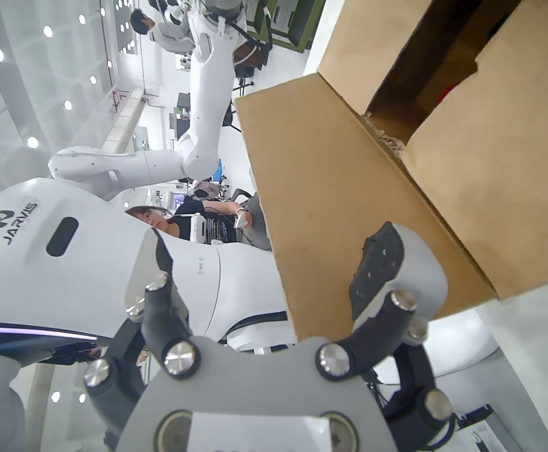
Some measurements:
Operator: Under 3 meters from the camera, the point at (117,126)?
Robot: No
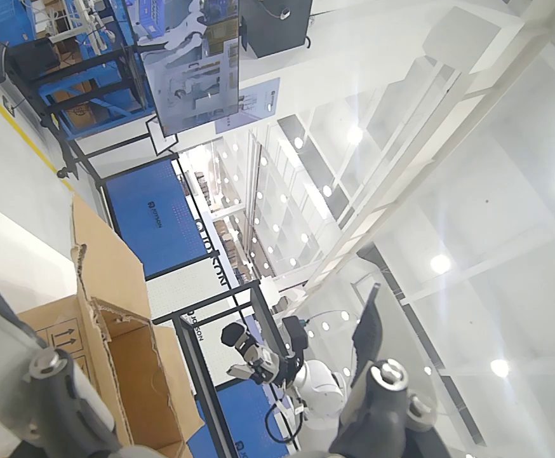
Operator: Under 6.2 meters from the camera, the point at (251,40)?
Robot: Yes
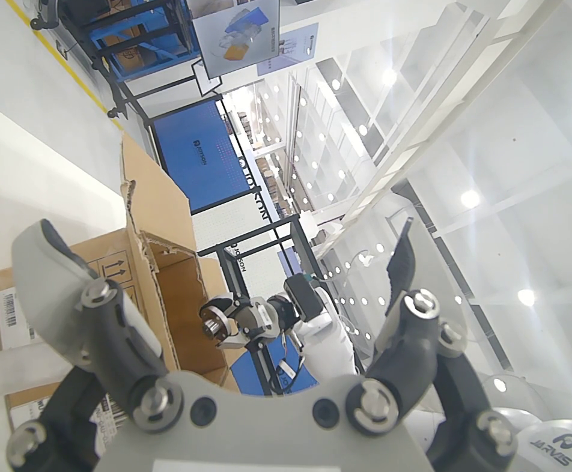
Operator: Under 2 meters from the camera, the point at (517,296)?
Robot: No
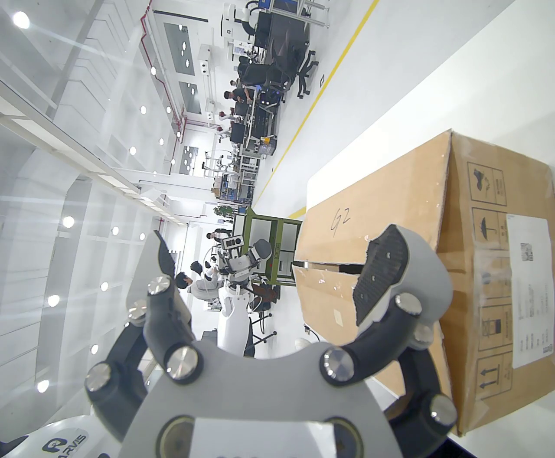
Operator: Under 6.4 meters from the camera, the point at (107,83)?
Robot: Yes
